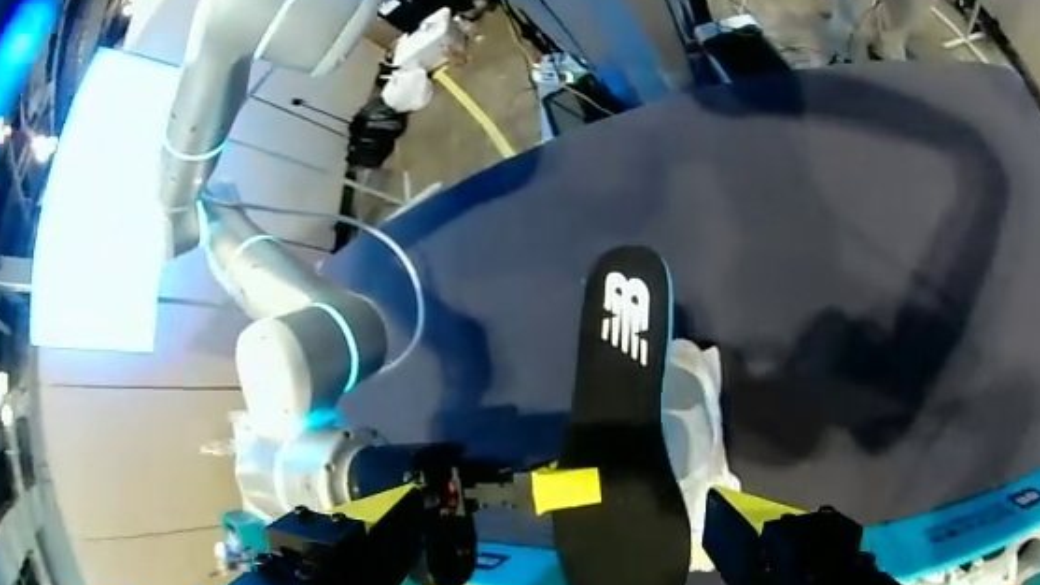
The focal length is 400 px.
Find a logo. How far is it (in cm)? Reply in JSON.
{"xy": [628, 296], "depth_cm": 24.5}
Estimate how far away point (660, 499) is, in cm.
21.1
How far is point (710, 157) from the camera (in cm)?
47.7
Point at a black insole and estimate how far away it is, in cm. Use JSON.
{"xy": [622, 546], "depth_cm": 21.5}
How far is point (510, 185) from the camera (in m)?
0.622
